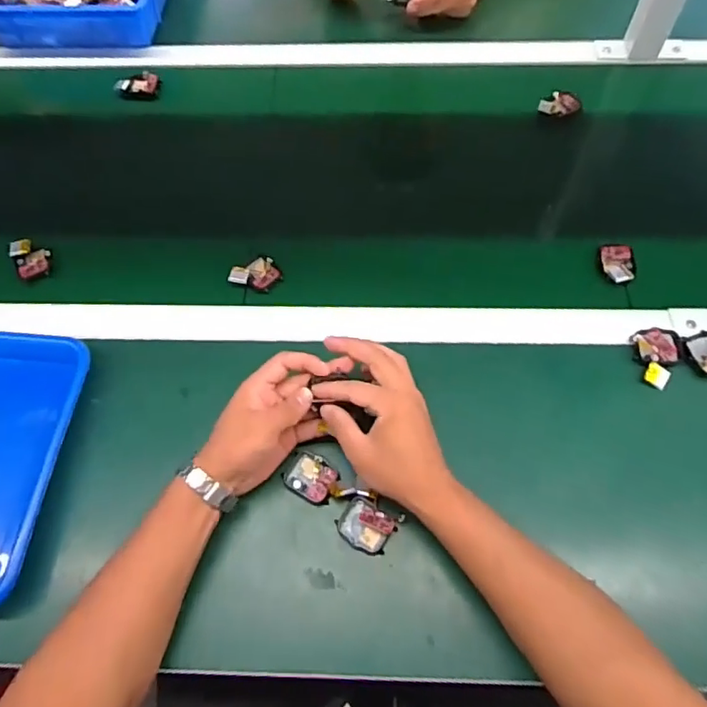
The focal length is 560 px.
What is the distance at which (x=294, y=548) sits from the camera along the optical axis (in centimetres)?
47.6

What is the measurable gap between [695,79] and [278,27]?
593 millimetres

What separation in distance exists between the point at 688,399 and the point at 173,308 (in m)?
0.681

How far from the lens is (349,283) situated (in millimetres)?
617

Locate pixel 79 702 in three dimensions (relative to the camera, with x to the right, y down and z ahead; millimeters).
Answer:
(-190, 242, 386)

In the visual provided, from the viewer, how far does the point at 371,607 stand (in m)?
0.460

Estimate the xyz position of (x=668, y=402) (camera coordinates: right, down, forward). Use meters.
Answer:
(0.302, 0.047, 0.535)

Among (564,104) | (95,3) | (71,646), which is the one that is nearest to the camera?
(71,646)

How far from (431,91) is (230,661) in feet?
2.518

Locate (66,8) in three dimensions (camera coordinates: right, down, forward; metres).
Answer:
(-0.395, -0.475, 0.768)

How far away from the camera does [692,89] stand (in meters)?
0.747

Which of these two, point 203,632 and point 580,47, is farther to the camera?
point 580,47

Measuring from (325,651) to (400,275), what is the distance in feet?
1.261

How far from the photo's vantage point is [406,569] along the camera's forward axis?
46.9 centimetres

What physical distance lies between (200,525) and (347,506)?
0.125m

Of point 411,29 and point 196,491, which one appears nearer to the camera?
point 196,491

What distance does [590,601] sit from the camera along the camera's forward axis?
0.391 metres

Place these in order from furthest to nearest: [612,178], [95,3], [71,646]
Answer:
[612,178], [95,3], [71,646]

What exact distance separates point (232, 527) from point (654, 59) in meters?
0.785

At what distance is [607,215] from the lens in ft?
2.865

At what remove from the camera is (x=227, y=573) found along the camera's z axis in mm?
463

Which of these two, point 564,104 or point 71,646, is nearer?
point 71,646

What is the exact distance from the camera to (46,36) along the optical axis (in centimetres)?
78.0
